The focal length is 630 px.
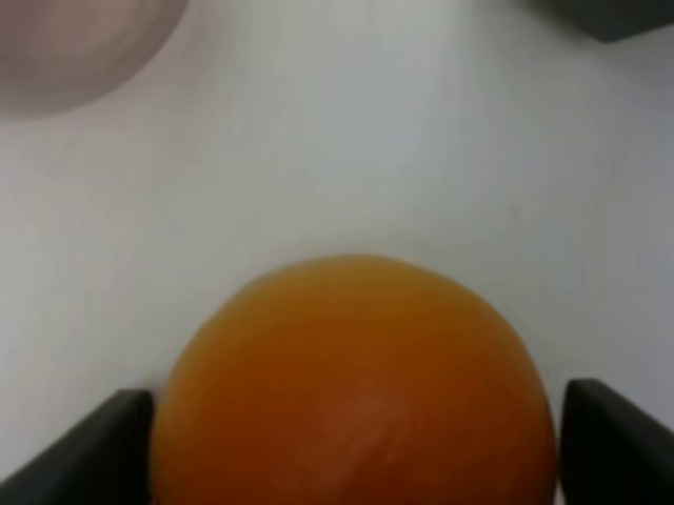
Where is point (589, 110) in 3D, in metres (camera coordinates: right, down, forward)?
(0.050, -0.029, 0.126)

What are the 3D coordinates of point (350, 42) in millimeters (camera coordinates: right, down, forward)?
(3, -40, 119)

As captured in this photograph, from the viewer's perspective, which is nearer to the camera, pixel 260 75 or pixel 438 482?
pixel 438 482

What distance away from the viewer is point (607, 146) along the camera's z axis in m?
0.127

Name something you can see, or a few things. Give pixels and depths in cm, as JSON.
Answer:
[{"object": "fruit", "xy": [358, 453], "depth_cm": 8.2}]

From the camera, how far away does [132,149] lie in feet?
0.389

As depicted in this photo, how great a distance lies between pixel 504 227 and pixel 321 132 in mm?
42

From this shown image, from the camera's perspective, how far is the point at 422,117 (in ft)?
0.404

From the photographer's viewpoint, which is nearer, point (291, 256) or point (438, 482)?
point (438, 482)

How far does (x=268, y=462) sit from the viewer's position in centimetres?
8.3

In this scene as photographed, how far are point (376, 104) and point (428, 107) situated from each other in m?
0.010

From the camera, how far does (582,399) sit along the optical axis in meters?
0.108

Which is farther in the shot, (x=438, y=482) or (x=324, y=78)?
(x=324, y=78)

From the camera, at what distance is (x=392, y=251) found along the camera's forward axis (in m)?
0.128

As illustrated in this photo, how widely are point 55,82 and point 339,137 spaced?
0.052 m

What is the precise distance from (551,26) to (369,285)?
0.217ft

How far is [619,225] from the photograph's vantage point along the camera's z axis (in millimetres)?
131

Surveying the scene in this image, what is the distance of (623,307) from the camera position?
13.4 cm
